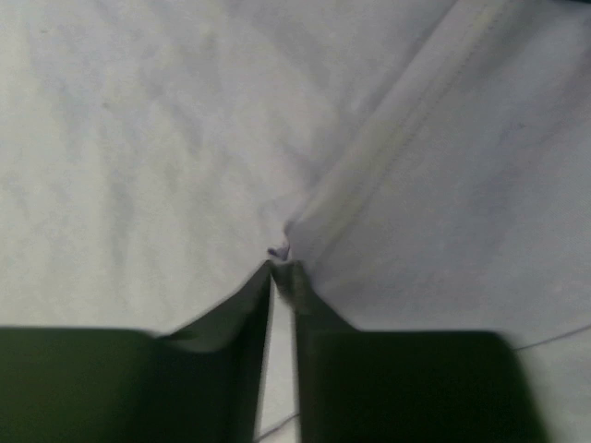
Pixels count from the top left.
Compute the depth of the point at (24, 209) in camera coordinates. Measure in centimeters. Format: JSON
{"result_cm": 20.5}
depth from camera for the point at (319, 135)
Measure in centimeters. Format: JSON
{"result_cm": 16.3}
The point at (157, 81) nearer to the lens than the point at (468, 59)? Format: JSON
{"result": false}
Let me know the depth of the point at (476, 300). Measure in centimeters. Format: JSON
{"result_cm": 16.6}
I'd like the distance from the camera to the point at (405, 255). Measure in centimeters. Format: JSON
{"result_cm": 16.8}
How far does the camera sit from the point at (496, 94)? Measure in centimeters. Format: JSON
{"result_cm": 14.5}
